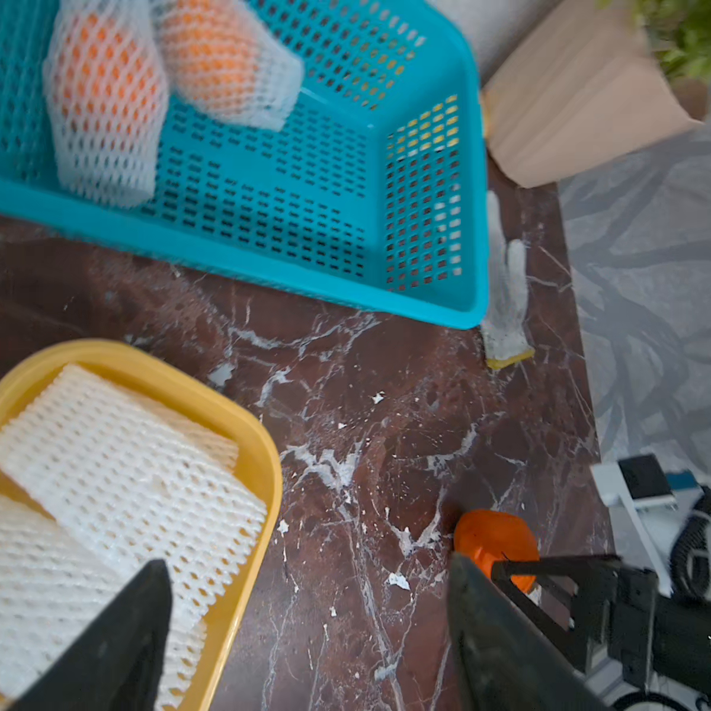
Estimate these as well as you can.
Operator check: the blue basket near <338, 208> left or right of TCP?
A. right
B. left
A

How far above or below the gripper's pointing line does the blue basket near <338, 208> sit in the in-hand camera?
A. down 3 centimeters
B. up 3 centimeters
B

